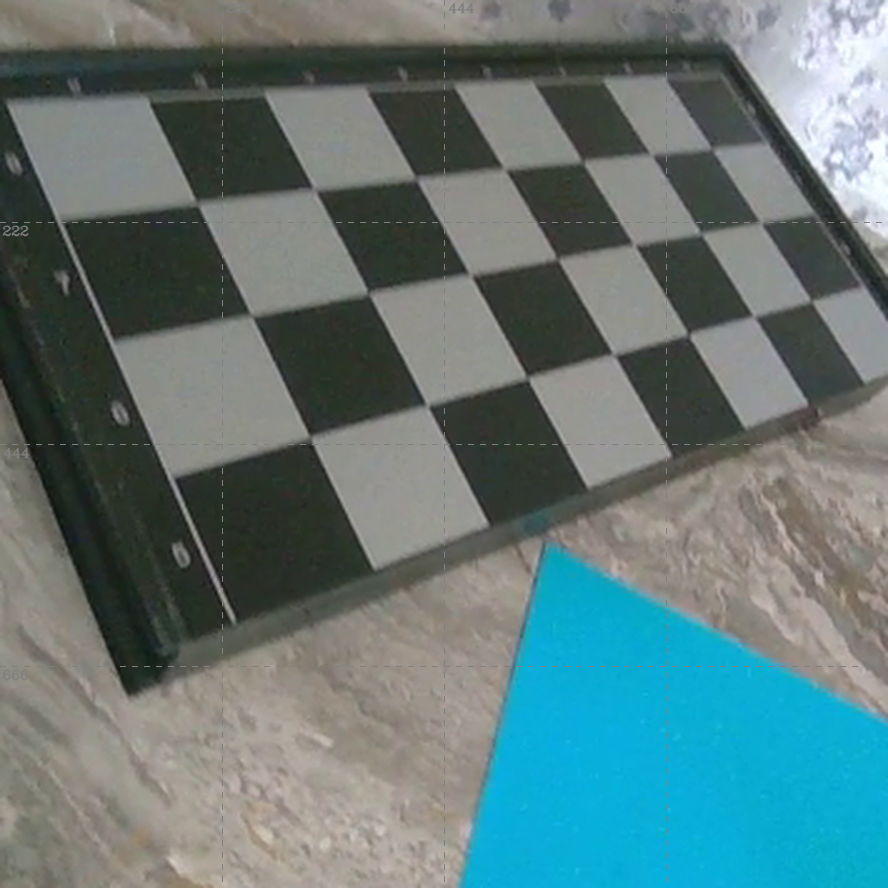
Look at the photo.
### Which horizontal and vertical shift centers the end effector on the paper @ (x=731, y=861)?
Translate 89 mm right and 178 mm down.

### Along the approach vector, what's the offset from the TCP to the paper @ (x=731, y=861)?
Around 158 mm to go.

